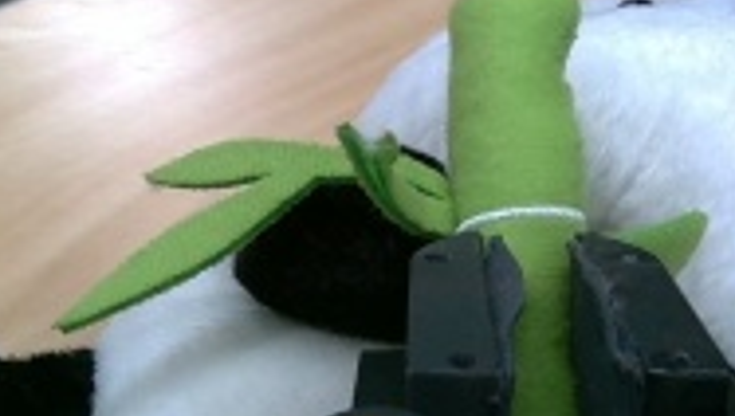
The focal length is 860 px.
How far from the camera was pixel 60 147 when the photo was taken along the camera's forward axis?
12.46 inches

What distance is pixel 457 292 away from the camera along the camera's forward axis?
0.091 metres

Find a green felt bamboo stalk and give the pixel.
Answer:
[516,119]

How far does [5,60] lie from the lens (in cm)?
34.5

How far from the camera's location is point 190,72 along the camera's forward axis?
1.106 feet

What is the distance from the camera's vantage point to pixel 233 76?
335 mm

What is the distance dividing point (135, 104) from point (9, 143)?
0.149 ft

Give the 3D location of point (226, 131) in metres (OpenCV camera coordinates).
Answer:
(-0.050, -0.027, 0.318)

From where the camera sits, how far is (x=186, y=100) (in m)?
0.329

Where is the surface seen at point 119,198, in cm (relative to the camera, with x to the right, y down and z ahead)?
(-8.3, -0.3, 30.1)

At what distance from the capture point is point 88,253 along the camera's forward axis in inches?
11.32

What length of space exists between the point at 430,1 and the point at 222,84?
0.092 metres

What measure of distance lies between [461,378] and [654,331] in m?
0.021

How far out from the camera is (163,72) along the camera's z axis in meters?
0.338
